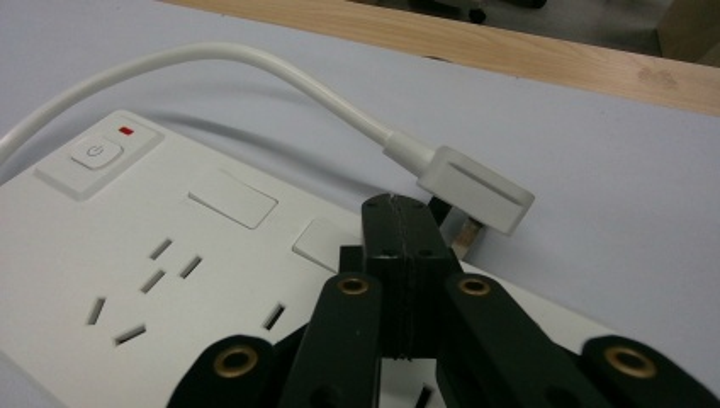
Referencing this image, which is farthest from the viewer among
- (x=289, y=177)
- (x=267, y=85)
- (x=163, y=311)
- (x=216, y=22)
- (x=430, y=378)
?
(x=216, y=22)

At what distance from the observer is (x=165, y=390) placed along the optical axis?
0.090 m

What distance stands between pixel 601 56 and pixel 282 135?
24.5 cm

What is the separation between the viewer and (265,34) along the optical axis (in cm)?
24.3

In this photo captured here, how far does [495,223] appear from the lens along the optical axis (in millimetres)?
119

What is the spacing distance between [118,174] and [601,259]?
0.184 meters

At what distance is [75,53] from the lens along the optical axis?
229 mm

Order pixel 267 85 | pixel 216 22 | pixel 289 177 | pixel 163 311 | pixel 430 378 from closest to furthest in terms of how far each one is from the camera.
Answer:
pixel 430 378 → pixel 163 311 → pixel 289 177 → pixel 267 85 → pixel 216 22

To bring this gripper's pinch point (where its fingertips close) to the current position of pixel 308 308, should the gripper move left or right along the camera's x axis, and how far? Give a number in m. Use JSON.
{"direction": "left", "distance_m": 0.023}

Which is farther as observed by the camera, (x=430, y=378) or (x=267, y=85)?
(x=267, y=85)

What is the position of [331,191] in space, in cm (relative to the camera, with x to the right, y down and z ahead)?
(-1.2, -0.5, 16.1)

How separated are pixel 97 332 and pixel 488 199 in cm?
11.9

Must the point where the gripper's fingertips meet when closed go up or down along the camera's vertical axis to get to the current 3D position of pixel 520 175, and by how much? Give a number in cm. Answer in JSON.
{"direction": "up", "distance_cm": 1.9}

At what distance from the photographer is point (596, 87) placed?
24.7 cm

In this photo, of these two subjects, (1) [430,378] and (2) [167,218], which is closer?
(1) [430,378]

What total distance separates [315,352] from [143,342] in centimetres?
6.9

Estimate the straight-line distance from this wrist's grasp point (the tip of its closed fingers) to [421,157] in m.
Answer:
0.033

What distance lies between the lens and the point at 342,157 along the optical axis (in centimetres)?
17.4

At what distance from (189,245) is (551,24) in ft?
6.157

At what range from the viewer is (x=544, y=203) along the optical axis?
0.519 ft

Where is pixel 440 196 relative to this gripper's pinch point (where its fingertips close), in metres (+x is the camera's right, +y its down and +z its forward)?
(0.018, -0.009, 0.009)

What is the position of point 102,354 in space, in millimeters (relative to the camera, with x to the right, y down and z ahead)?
(-67, 39, 95)

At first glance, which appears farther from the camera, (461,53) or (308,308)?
(461,53)

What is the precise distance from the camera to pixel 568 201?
15.9 centimetres

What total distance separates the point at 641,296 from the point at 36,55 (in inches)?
13.37

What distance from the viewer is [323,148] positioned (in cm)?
17.8

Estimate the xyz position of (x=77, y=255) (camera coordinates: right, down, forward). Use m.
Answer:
(-0.087, 0.016, 0.113)
